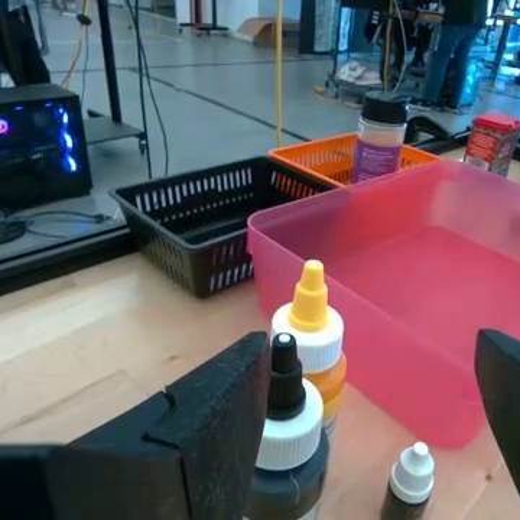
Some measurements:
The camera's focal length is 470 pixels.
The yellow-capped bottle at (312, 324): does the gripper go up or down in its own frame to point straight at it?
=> Down.
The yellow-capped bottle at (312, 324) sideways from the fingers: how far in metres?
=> Left: 0.016 m.
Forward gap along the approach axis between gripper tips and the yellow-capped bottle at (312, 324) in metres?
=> 0.056 m.
